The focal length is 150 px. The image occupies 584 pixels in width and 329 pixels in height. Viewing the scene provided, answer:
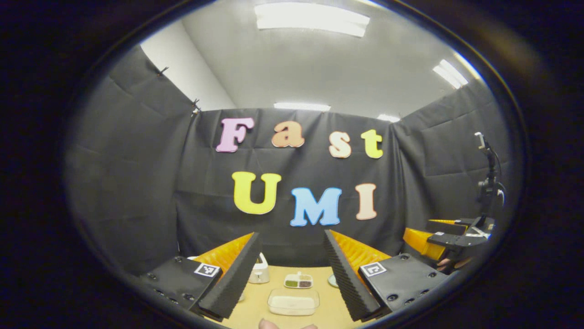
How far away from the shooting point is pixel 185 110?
3.345 feet

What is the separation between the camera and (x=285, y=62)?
1.944 m

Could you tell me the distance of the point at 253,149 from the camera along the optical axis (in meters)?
1.100

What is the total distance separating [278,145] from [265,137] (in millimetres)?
139

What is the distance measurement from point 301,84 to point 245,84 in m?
1.172

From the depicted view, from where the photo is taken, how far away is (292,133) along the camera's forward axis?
1118 millimetres

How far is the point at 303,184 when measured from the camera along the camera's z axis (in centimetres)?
102.8

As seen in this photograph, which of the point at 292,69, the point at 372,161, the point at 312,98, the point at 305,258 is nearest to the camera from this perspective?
the point at 305,258

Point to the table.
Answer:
(255, 304)

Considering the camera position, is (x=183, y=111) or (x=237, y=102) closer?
(x=183, y=111)

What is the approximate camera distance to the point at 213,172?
3.390ft

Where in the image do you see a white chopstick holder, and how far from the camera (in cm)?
(260, 273), 56.8 cm

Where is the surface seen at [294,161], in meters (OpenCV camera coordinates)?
(0.013, -0.038, 1.067)

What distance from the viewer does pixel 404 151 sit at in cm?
85.1

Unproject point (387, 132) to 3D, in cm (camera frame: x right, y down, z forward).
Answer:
(84.6, -34.8, 108.0)

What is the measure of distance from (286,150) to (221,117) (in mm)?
736

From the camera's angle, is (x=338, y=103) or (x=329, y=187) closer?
(x=329, y=187)

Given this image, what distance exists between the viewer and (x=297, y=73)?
2.224 m

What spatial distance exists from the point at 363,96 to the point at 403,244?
3161 millimetres
